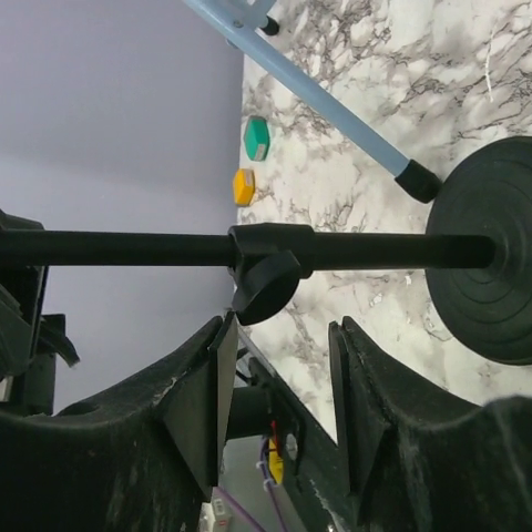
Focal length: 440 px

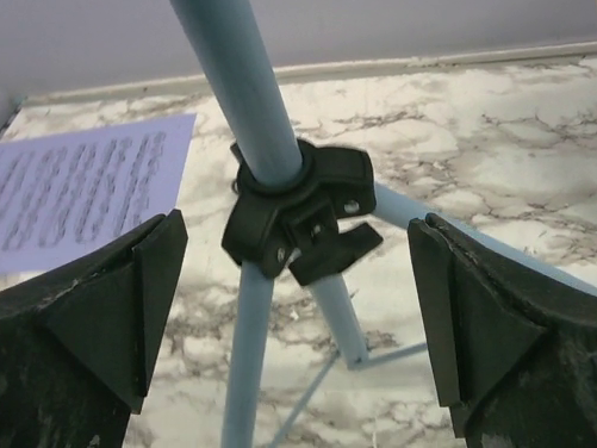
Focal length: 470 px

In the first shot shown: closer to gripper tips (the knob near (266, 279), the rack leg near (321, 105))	the knob
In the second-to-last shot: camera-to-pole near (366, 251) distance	18.0 cm
